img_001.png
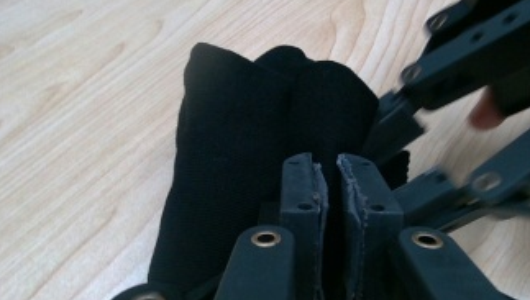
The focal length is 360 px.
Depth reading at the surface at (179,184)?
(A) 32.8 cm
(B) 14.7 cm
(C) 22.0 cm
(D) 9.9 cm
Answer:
(D) 9.9 cm
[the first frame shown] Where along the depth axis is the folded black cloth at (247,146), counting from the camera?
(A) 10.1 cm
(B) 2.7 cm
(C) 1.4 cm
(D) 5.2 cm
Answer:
(A) 10.1 cm
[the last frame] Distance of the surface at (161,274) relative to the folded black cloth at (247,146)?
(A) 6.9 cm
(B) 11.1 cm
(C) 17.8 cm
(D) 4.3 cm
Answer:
(D) 4.3 cm
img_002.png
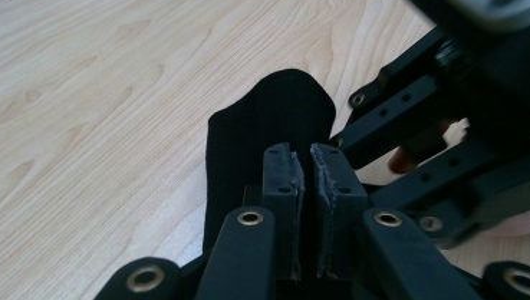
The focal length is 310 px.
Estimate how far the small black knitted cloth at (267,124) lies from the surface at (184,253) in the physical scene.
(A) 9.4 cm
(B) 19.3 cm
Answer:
(A) 9.4 cm
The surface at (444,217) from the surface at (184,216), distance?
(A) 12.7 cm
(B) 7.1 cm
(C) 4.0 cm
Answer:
(A) 12.7 cm
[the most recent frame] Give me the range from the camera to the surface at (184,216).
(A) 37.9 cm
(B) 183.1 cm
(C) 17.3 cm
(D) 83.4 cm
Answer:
(C) 17.3 cm
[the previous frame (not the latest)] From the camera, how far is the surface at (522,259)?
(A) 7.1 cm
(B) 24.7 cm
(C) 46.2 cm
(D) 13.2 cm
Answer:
(D) 13.2 cm
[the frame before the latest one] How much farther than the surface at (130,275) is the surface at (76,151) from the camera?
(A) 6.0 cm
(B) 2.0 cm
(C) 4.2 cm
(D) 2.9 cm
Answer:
(C) 4.2 cm
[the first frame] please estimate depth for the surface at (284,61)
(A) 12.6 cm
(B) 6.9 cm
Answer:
(A) 12.6 cm
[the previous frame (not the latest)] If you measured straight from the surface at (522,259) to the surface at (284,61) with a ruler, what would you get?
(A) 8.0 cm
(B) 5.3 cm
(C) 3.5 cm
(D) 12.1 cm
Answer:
(D) 12.1 cm
